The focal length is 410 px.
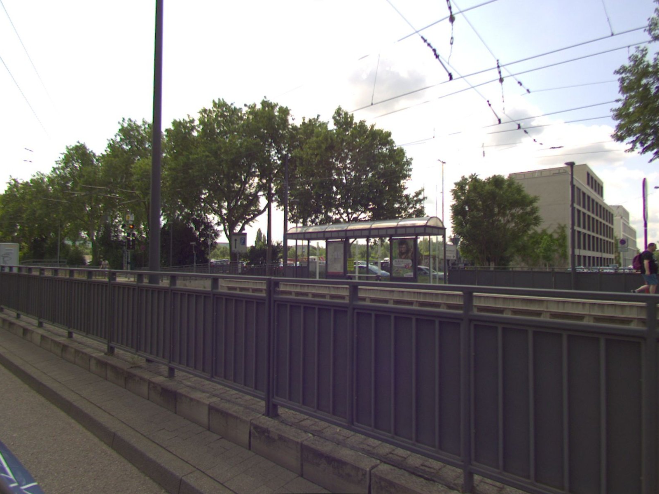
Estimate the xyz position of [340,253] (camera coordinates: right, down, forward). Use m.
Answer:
(0.57, 0.34, 21.92)

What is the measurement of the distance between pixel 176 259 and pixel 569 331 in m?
45.2

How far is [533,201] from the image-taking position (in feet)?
123

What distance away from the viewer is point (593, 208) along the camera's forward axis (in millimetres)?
77493

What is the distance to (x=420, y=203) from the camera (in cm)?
3073

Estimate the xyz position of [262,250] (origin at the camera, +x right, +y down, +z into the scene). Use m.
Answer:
(-6.61, 0.38, 40.04)

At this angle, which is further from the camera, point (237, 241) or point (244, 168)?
point (237, 241)

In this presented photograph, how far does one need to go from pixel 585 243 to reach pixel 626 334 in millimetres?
70269

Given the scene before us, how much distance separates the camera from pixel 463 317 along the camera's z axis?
1298 cm

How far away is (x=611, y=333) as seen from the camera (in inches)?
411

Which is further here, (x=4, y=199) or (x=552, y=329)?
(x=4, y=199)

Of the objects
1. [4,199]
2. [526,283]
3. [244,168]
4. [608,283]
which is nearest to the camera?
[608,283]

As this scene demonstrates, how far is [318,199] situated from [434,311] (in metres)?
21.0

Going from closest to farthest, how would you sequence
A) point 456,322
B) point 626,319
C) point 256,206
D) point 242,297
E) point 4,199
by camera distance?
point 626,319 < point 456,322 < point 242,297 < point 256,206 < point 4,199

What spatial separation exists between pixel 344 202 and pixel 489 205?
13.3m

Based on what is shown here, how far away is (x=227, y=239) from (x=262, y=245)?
185 inches

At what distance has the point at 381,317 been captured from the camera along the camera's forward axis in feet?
44.7

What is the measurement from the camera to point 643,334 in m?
10.0

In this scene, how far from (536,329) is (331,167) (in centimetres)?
2208

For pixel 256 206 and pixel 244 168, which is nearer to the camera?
pixel 244 168

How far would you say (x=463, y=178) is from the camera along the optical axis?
127 feet

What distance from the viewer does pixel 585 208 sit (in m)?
70.2

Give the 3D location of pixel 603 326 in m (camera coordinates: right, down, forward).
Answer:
(6.98, 1.97, 10.62)
